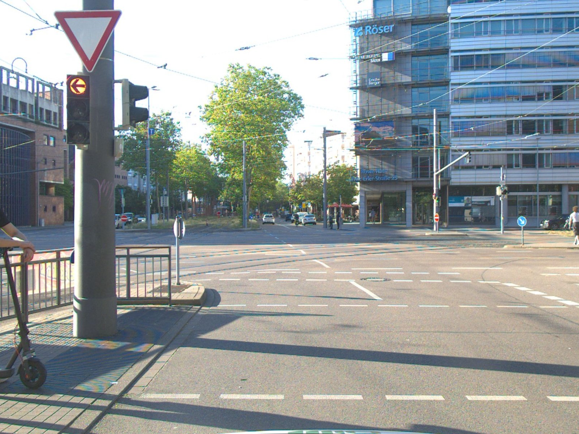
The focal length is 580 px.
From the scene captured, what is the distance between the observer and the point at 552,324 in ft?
27.6

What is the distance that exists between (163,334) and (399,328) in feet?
10.5

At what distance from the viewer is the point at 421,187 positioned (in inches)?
2659

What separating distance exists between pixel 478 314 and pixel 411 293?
2482 mm

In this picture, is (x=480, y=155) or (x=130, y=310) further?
(x=480, y=155)

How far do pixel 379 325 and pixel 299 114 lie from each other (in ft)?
221

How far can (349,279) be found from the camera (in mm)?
14173

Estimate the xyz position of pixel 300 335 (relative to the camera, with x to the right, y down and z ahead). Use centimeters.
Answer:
(15, 148, 764)

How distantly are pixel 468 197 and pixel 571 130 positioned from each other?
11.9 m

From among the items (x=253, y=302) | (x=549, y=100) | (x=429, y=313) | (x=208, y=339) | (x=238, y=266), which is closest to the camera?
(x=208, y=339)

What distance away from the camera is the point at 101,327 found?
740 centimetres

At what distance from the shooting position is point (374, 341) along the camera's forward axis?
7191 millimetres

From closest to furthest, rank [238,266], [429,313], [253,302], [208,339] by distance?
[208,339], [429,313], [253,302], [238,266]

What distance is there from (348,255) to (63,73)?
640 inches

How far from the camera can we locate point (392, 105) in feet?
207

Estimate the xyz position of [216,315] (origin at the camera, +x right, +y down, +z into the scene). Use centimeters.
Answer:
(-113, 146, 908)

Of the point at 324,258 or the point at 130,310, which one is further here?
the point at 324,258

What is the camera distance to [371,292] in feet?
38.8

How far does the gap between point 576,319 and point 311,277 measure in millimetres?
6969

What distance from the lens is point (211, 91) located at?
75.7 meters

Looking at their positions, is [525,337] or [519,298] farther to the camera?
[519,298]

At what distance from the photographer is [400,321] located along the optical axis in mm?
8461

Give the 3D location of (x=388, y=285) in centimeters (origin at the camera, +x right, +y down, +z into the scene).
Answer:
(221, 146, 1304)
